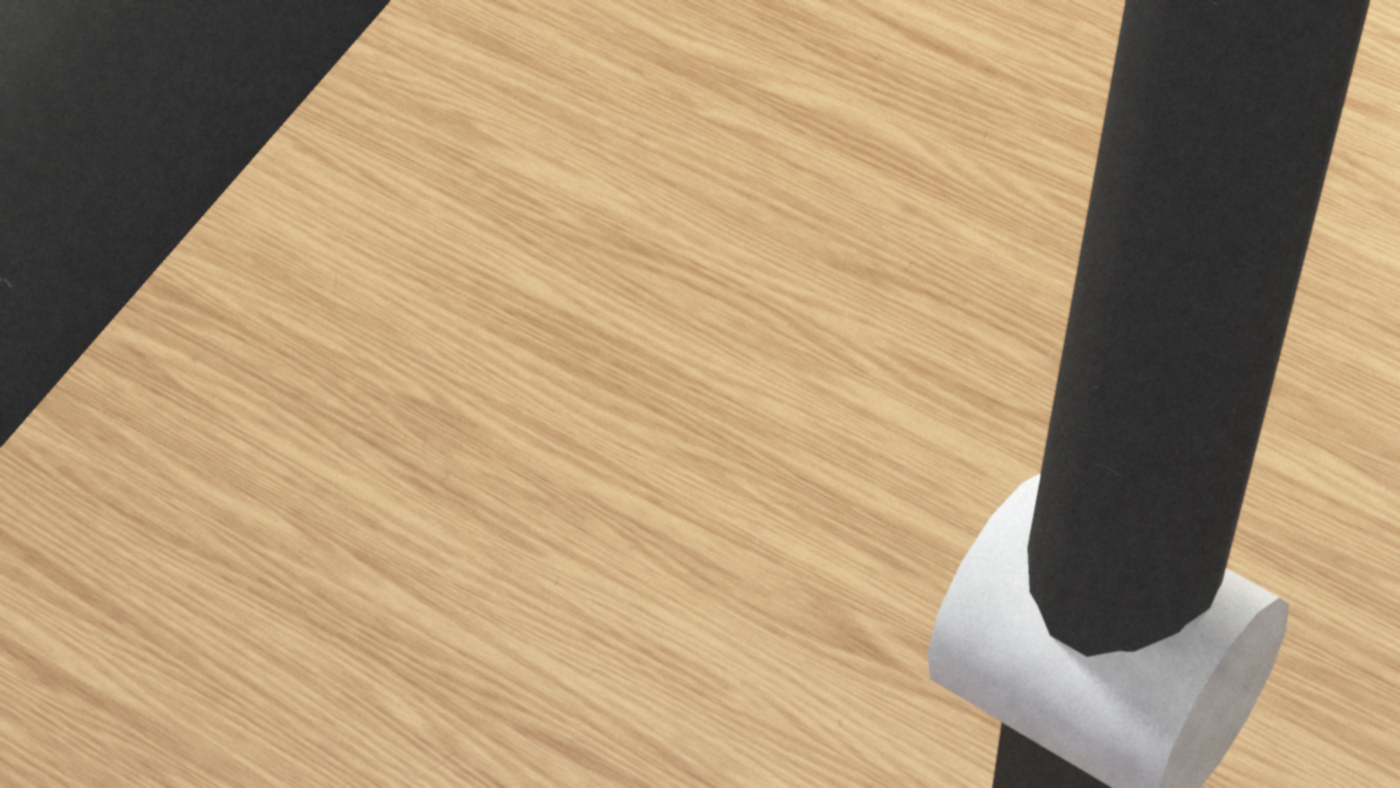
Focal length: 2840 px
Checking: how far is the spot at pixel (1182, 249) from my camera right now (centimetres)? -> 62.2 cm.
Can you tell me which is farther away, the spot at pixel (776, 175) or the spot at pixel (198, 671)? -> The spot at pixel (776, 175).
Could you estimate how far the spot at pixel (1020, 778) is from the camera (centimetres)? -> 77.1 cm.
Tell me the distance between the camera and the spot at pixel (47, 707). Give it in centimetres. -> 92.5 cm.
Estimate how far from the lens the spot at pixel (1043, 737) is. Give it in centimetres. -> 74.0 cm.
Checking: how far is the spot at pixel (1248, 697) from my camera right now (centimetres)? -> 75.4 cm.
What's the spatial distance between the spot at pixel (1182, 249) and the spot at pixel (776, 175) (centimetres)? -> 49.1 cm.
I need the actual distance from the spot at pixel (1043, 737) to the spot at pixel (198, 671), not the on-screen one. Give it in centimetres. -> 32.2 cm.
